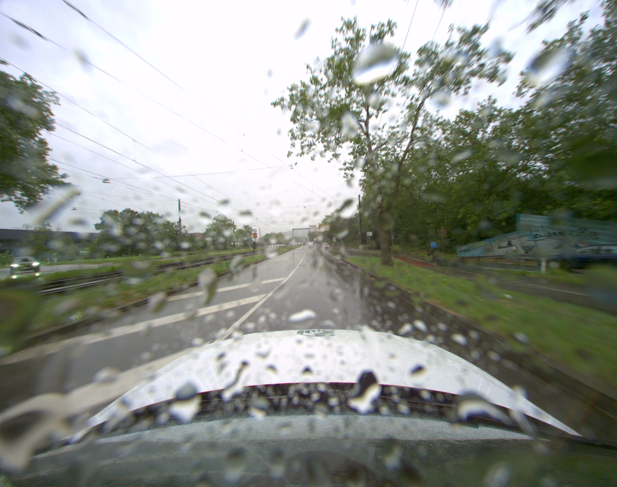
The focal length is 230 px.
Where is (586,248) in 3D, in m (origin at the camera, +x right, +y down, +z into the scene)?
(15.29, 0.33, 12.89)

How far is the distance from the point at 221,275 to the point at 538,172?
2558 centimetres

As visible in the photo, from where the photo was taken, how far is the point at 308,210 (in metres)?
73.7

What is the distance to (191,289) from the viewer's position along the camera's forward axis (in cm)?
806

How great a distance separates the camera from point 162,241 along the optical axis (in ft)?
197

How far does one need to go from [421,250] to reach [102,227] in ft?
211

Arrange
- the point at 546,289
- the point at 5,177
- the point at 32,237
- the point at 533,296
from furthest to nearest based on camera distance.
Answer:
the point at 32,237, the point at 5,177, the point at 546,289, the point at 533,296

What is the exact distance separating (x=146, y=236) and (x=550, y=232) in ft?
243

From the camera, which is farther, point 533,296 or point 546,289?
point 546,289

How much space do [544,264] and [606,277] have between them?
4.33 metres

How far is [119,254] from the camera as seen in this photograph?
2108 inches

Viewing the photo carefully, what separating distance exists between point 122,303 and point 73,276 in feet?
34.6

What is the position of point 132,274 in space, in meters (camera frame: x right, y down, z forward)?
(-10.22, 1.79, 13.13)

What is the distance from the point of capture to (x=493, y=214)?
2396 centimetres

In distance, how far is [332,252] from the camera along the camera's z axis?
7388 centimetres

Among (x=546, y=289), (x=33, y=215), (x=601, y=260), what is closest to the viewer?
(x=546, y=289)

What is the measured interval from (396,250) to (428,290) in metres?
34.3

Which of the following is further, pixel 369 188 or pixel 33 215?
pixel 33 215

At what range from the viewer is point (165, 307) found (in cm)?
573

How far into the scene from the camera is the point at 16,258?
5222 centimetres

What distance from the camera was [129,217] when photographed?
172 ft

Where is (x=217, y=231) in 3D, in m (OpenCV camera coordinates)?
(-32.92, -3.77, 79.44)

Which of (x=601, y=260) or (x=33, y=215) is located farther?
(x=33, y=215)
